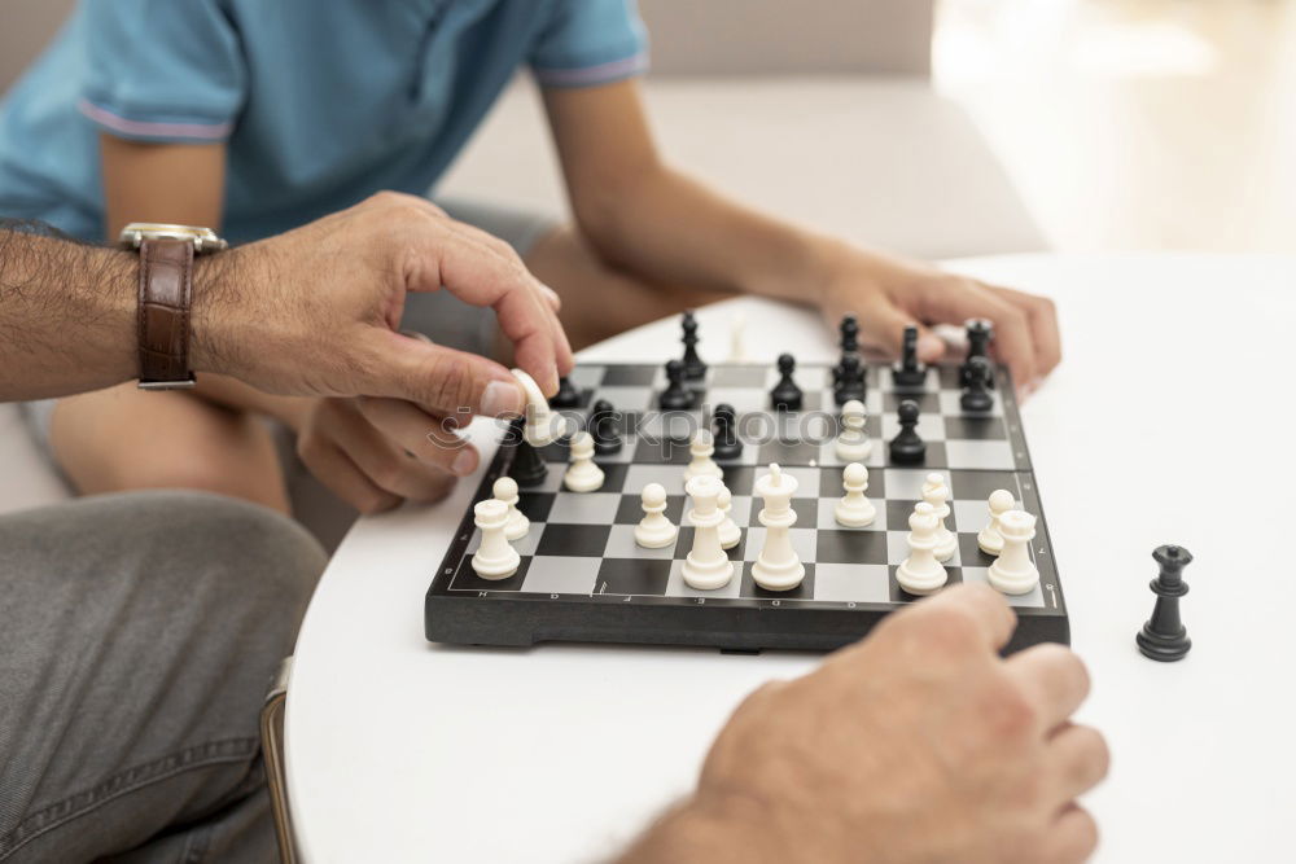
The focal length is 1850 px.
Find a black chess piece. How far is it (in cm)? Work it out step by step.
Location: (1167, 608)
Opposite edges: (1161, 661), (1173, 545)
Apparent size = √((1173 − 1161)² + (661 − 545)²) = 117 px
Actual size ≈ 4.3 cm
Depth = focal length × actual size ÷ apparent size = 1850 × 4.3 ÷ 117 = 68.0 cm
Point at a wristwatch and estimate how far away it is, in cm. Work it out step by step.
Location: (166, 298)
Opposite edges: (162, 389), (169, 226)
Apparent size = √((169 − 162)² + (389 − 226)²) = 163 px
Actual size ≈ 7.1 cm
Depth = focal length × actual size ÷ apparent size = 1850 × 7.1 ÷ 163 = 80.6 cm
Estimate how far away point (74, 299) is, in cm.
80.9
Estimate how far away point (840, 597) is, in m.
0.701
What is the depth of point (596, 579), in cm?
72.3
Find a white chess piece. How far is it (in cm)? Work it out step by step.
Location: (776, 535)
Opposite edges: (775, 465), (779, 590)
Apparent size = √((779 − 775)² + (590 − 465)²) = 125 px
Actual size ≈ 4.8 cm
Depth = focal length × actual size ÷ apparent size = 1850 × 4.8 ÷ 125 = 71.0 cm
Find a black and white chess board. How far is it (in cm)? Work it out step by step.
Location: (741, 614)
Opposite edges: (441, 568), (1032, 479)
Apparent size = √((1032 − 441)² + (568 − 479)²) = 598 px
Actual size ≈ 24.1 cm
Depth = focal length × actual size ÷ apparent size = 1850 × 24.1 ÷ 598 = 74.6 cm
